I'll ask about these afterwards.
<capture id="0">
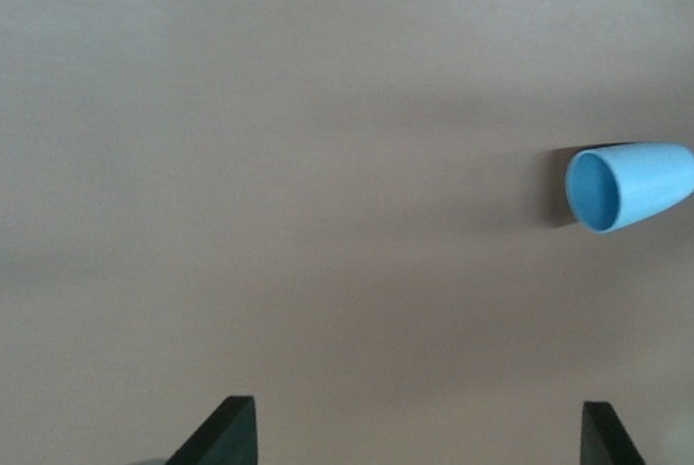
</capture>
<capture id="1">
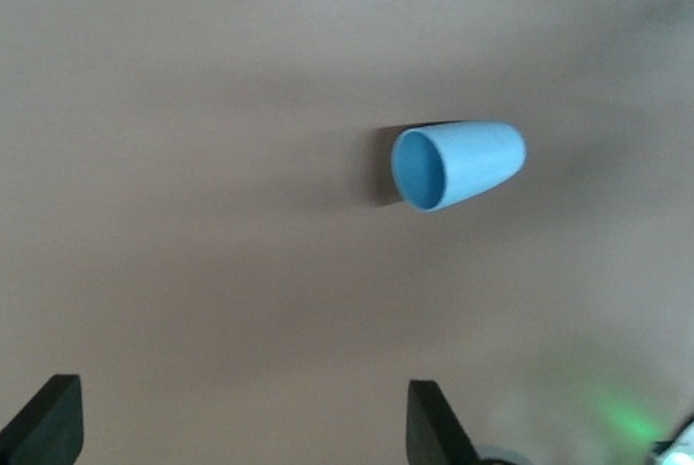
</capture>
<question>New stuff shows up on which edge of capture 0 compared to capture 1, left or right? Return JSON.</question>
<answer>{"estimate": "left"}</answer>
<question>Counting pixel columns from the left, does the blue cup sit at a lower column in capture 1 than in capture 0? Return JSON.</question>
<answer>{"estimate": "yes"}</answer>
